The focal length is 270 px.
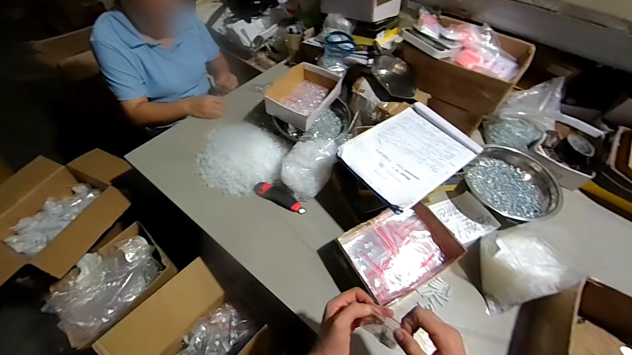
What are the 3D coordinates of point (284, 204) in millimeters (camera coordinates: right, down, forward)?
(-86, 74, 747)

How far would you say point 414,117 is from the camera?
2.434 ft

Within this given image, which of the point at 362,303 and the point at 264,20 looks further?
the point at 264,20

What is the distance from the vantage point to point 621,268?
697 mm

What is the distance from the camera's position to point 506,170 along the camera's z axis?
32.54 inches

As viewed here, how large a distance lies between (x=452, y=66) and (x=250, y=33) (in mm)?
902

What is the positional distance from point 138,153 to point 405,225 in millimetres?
800

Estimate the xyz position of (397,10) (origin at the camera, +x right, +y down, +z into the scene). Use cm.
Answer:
(28.6, -59.0, 96.0)

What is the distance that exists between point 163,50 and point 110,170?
0.52m

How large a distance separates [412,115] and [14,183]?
1349 mm

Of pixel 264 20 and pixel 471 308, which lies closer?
pixel 471 308

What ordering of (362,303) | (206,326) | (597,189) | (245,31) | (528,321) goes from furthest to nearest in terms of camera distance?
(245,31) → (597,189) → (206,326) → (528,321) → (362,303)

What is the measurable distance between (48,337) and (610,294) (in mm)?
1923

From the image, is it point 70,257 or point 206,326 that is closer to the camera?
point 206,326

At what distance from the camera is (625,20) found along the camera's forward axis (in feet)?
2.35

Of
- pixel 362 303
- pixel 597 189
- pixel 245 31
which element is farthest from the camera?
pixel 245 31

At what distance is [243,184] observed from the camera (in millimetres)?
762

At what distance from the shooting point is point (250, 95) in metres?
1.02

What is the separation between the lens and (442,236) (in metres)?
0.66

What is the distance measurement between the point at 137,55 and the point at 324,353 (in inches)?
41.15

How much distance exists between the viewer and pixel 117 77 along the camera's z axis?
2.945ft

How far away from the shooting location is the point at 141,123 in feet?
2.94

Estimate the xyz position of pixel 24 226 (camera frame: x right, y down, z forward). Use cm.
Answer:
(-99.0, 16.8, 92.7)
